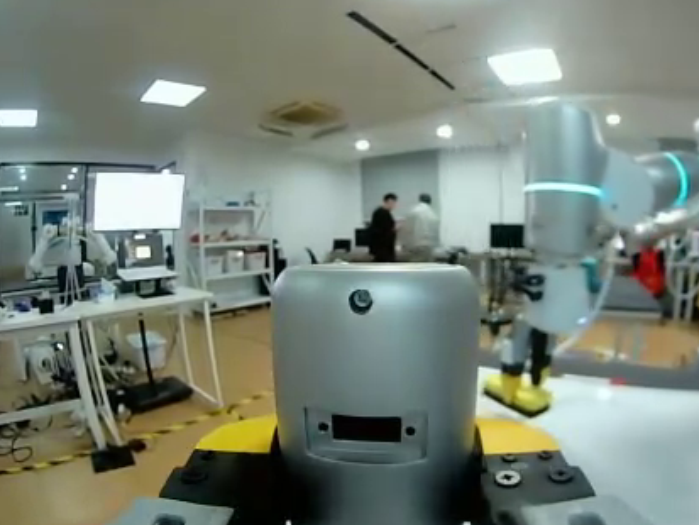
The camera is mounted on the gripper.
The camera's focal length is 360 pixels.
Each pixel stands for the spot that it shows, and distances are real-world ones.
The estimated distance from point 434,502 to point 107,129 is 5.4m.
From the viewpoint of this photo, point 187,136 is 4.5m away.
The scene depth at point 601,419 is 0.4m.
The depth of point 432,132 exceeds that of point 434,502 by 4.6m.
The depth of point 107,129 is 3.8m.
The estimated depth of point 515,168 from the camera is 4.8m.
Point 122,105 has a depth from the camera of 3.2m.
